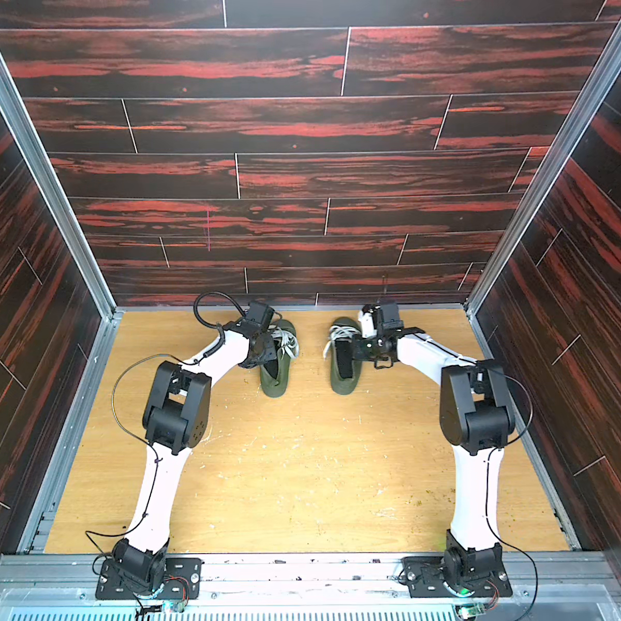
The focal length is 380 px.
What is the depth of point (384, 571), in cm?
77.9
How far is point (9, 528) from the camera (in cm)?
80.0
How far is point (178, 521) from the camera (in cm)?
83.9
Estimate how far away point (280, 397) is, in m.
1.013
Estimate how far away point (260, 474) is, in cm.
88.8
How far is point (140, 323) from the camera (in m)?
1.199
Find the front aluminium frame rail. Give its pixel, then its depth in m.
(236, 587), 0.752 m
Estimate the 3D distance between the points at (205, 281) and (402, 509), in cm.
81.9
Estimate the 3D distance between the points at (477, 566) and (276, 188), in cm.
88.0
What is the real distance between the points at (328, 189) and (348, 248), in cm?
19.3
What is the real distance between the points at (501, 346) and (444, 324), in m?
0.168
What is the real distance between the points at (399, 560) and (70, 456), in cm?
79.4
